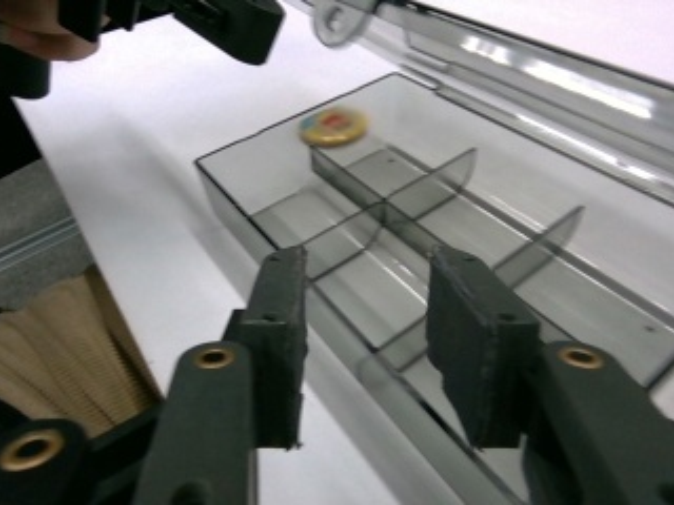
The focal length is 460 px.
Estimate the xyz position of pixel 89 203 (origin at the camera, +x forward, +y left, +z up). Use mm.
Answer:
(271, 149, 30)

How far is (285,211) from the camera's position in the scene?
0.247 m

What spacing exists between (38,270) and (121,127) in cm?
101.7

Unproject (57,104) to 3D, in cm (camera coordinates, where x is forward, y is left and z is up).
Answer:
(37.1, 23.1, 12.3)

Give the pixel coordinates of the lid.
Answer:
(538, 87)

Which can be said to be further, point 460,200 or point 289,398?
point 460,200

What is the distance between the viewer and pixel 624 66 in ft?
1.055

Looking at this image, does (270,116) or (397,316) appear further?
(270,116)

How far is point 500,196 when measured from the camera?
23.9 centimetres

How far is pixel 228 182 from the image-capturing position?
0.229m

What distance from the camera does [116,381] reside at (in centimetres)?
26.7

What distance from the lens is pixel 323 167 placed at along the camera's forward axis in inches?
9.56

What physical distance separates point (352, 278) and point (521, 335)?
0.142 meters

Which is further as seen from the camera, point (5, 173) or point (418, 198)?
point (5, 173)

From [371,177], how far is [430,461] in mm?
158

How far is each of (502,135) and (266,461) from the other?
22.4cm

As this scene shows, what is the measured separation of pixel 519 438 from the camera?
0.244 feet

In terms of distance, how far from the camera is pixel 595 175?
24.5cm
